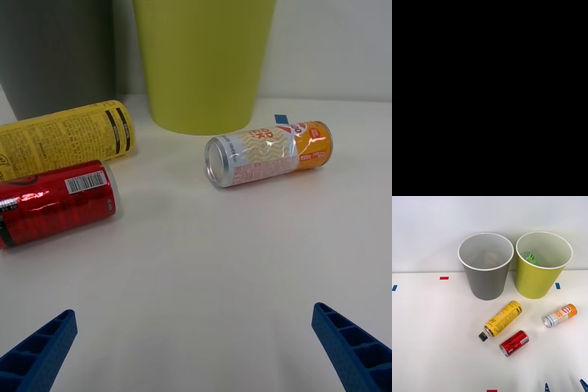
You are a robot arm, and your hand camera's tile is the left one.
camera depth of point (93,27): 42.2 centimetres
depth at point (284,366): 18.4 centimetres
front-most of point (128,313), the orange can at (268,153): point (128,313)
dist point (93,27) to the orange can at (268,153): 28.1 centimetres
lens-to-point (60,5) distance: 37.9 centimetres
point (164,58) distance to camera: 41.0 centimetres
